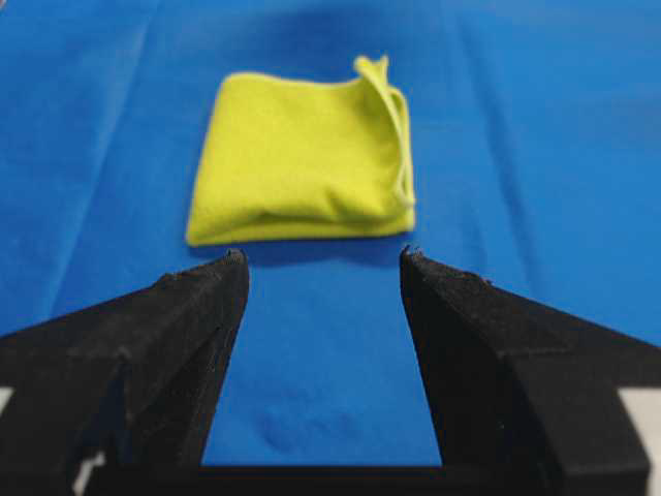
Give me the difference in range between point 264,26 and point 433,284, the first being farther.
approx. 45 cm
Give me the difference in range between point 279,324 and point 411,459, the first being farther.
approx. 6 cm
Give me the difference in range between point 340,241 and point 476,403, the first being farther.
approx. 29 cm
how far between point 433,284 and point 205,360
approx. 5 cm
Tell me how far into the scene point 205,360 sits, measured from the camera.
approx. 14 cm
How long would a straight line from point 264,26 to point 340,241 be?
approx. 27 cm
